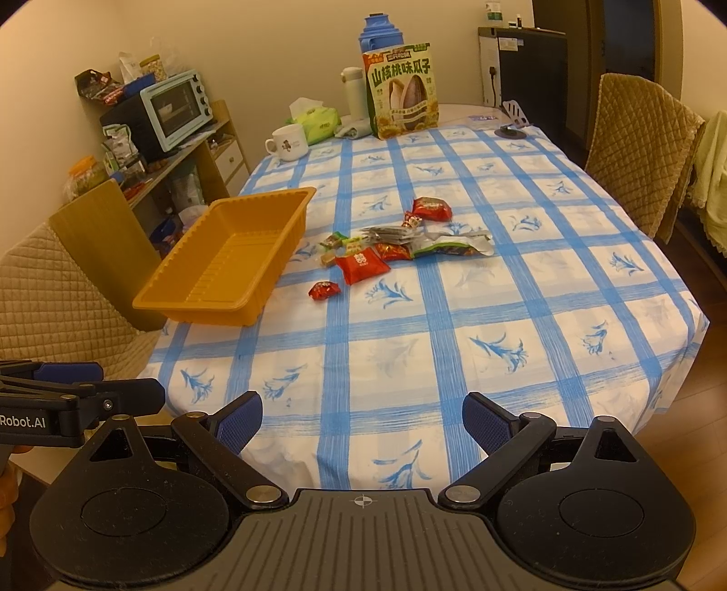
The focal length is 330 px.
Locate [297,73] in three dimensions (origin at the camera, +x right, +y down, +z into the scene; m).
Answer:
(-0.296, -1.092, 1.240)

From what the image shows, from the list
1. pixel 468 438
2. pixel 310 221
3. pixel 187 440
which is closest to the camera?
pixel 187 440

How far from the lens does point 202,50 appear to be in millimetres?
1088

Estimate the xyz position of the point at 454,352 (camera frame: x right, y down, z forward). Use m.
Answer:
(0.096, 0.039, 0.347)

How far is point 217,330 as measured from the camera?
435mm

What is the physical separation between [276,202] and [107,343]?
79.1cm

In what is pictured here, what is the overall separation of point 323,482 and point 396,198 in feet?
1.561

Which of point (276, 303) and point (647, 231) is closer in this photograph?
point (276, 303)

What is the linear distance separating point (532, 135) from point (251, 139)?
133.7cm

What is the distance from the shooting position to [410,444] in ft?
0.951

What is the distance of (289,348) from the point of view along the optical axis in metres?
0.391

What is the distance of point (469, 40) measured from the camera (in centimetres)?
107.9

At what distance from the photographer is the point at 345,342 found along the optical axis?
382 millimetres

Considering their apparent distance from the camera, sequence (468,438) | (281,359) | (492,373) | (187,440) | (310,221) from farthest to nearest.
(310,221) > (281,359) > (492,373) > (468,438) > (187,440)

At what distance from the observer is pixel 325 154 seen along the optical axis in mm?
797

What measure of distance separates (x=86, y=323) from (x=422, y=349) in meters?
1.001

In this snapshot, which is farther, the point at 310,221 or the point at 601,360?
the point at 310,221

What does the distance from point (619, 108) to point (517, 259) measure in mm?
890

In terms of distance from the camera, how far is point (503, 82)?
96.8 cm

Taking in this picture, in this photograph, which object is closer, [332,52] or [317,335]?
[317,335]

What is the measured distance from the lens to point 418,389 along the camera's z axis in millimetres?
327

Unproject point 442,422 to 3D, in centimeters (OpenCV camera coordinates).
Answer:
(7.4, 9.9, 29.8)

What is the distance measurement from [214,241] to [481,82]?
4.613 ft
